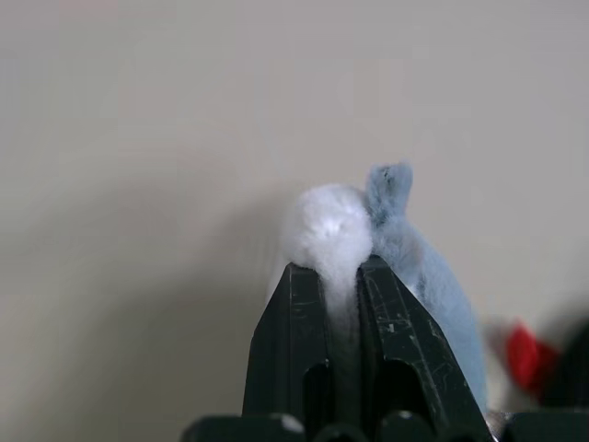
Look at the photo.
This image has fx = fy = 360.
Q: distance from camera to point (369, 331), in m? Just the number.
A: 0.067
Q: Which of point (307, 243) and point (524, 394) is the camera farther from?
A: point (524, 394)
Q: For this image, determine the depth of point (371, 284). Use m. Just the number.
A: 0.074
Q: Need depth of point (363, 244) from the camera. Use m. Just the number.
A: 0.086
